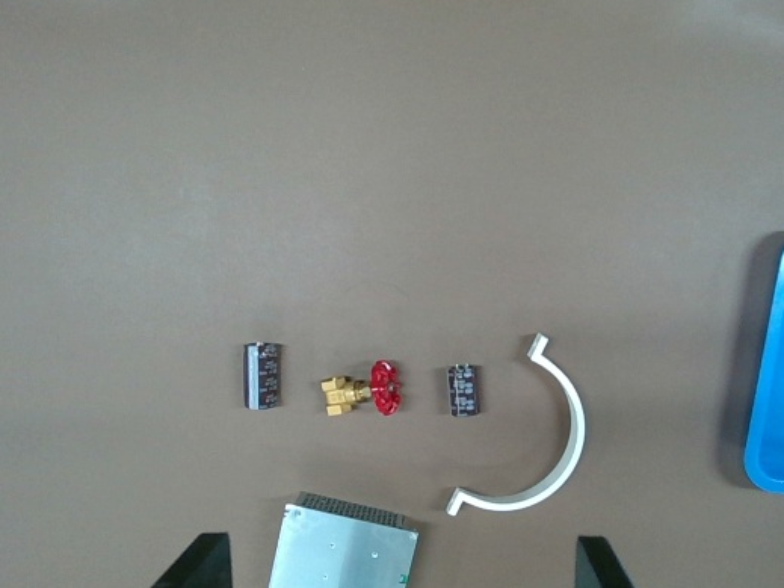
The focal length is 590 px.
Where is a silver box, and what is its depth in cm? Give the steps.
Pixel: (342, 560)
Edge pixels: (279, 543), (407, 571)
Size in pixels = √((407 − 279)² + (571 − 543)²) = 131 px
Physical size ≈ 12.6 cm
Depth = focal length × physical size ÷ size in pixels = 590 × 12.6 ÷ 131 = 56.7 cm
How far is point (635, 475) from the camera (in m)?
0.602
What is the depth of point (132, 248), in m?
0.565
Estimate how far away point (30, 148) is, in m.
0.553
